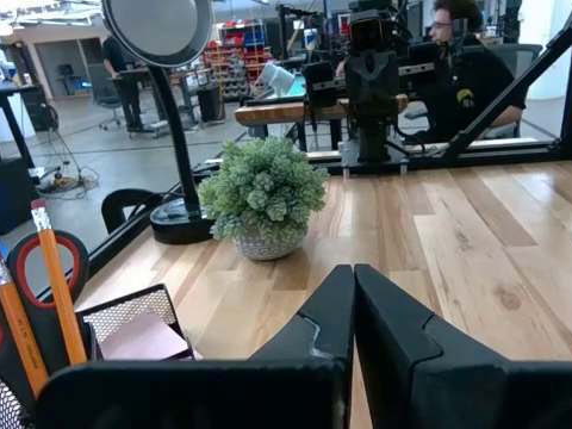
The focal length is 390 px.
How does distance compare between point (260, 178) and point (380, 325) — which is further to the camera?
point (260, 178)

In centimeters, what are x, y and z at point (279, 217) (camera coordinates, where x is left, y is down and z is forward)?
(0.6, 0.3, 40.4)

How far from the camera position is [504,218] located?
1.585 ft

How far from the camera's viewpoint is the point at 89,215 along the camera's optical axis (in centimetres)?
317.6

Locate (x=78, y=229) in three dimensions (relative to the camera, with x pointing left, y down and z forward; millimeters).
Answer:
(1485, 109, 2922)

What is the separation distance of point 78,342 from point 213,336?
6.18 inches

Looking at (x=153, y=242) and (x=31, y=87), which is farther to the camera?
(x=31, y=87)

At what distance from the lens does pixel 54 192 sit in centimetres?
384.1

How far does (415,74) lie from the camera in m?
0.542

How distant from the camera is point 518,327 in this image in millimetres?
309

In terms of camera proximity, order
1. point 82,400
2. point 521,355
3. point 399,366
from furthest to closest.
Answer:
point 521,355
point 399,366
point 82,400

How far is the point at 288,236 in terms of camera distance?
0.440m

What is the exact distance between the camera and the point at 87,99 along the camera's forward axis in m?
5.414

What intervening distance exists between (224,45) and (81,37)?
1733 millimetres

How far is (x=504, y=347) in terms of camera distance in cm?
29.4

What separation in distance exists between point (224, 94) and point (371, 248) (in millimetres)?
5159

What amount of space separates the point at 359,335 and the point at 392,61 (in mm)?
537
